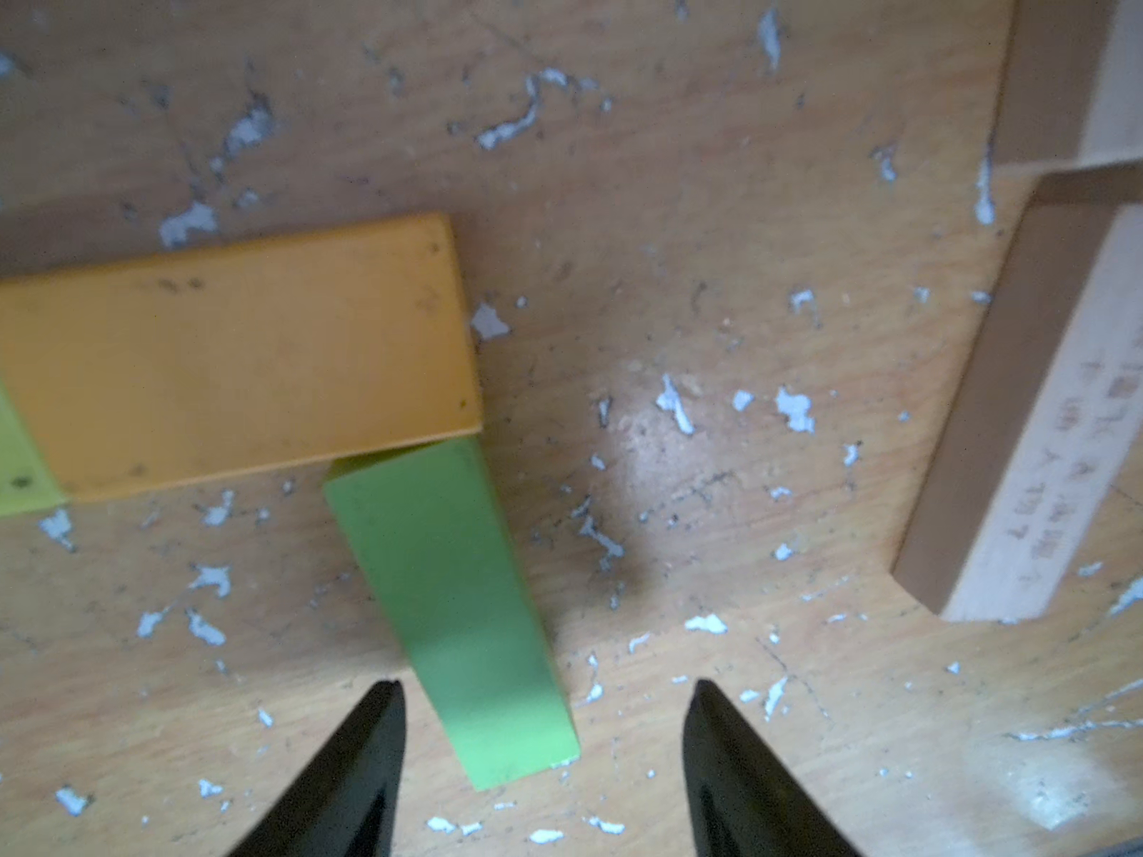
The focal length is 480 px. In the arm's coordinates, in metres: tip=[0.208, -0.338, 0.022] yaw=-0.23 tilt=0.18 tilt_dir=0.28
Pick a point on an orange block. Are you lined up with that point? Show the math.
Orange block: pixel (226, 356)
Going straight down, the gripper lands at: (535, 704)
Error right in the image ~ -0.042 m
Error up in the image ~ 0.067 m
Image right, in the arm's axes = (cos(yaw), sin(yaw)) = (cos(-0.23), sin(-0.23)) = (0.974, -0.228)
Image up, in the arm's axes = (-sin(yaw), cos(yaw)) = (0.228, 0.974)
Move = error right * image right + error up * image up = -0.042 * (0.974, -0.228) + 0.067 * (0.228, 0.974) = (-0.026, 0.075) m
Goal = tip + move = (0.208, -0.338) + (-0.026, 0.075) = (0.182, -0.263) m
Length of the move = sqrt((-0.026)**2 + 0.075**2) = 0.079 m
Lined up (within 0.02 m)? 0.079 >= 0.02, so no
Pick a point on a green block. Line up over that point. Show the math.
Green block: pixel (456, 608)
Going straight down, the gripper lands at: (535, 704)
Error right in the image ~ -0.014 m
Error up in the image ~ 0.024 m
Image right, in the arm's axes = (cos(yaw), sin(yaw)) = (cos(-0.23), sin(-0.23)) = (0.974, -0.228)
Image up, in the arm's axes = (-sin(yaw), cos(yaw)) = (0.228, 0.974)
Move = error right * image right + error up * image up = -0.014 * (0.974, -0.228) + 0.024 * (0.228, 0.974) = (-0.008, 0.027) m
Goal = tip + move = (0.208, -0.338) + (-0.008, 0.027) = (0.200, -0.311) m
Length of the move = sqrt((-0.008)**2 + 0.027**2) = 0.028 m
Lined up before moving (within 0.02 m)? 0.028 >= 0.02, so no
